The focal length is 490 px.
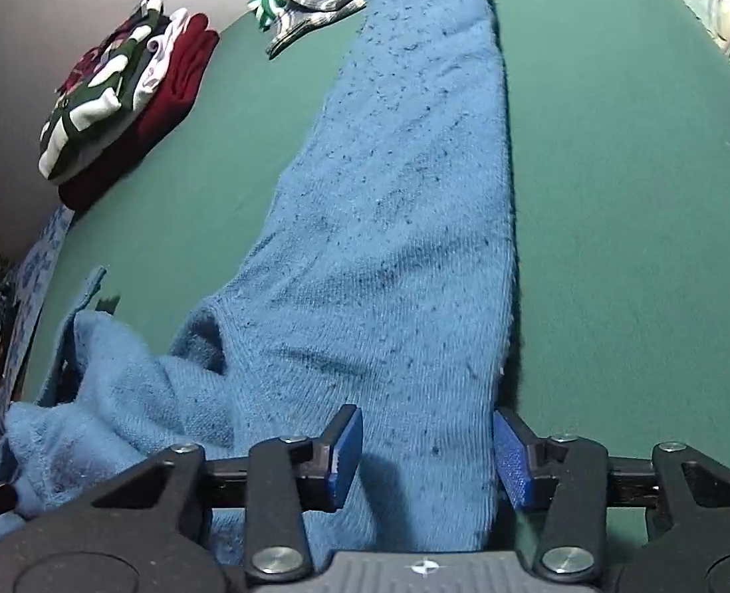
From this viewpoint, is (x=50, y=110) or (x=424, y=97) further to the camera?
(x=50, y=110)

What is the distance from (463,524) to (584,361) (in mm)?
70

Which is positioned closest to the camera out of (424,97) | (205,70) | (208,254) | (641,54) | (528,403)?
(528,403)

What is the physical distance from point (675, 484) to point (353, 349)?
0.507 ft

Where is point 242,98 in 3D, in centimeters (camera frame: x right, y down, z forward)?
(-12.3, -19.1, 44.7)

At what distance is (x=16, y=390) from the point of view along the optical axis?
2.120 ft

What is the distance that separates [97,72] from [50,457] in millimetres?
495

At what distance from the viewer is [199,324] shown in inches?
9.98

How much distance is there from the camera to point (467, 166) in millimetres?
223

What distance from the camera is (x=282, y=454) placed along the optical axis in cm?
9.1

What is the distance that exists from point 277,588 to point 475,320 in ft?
0.474

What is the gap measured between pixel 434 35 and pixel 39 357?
588 mm

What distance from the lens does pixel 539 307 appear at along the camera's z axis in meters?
0.180

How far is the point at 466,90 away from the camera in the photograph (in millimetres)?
245

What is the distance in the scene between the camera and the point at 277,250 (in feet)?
0.871

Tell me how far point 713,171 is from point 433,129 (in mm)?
141

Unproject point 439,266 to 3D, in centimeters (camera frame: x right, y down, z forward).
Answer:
(3.1, -1.3, 20.7)

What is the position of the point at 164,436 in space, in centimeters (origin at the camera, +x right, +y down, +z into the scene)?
(-9.7, 6.6, 21.8)

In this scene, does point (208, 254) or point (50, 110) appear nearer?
point (208, 254)

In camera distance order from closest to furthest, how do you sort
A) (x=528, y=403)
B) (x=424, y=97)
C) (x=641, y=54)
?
(x=528, y=403), (x=641, y=54), (x=424, y=97)

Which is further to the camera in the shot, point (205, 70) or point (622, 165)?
point (205, 70)

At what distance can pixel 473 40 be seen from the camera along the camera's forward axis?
26.0cm

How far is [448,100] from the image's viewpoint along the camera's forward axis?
249 mm
